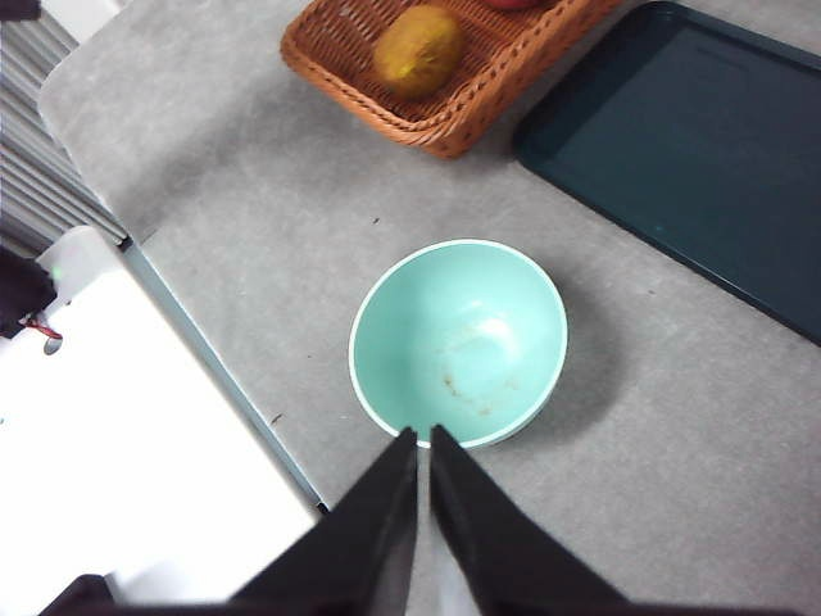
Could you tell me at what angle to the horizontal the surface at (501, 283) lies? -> 62°.
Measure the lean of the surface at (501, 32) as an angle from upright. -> 84°.
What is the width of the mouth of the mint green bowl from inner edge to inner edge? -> 11.2 cm.
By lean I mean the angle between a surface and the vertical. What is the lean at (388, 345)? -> 26°.
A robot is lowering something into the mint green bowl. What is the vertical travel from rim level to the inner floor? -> 5.1 cm.
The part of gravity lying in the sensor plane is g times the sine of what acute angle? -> 31°.
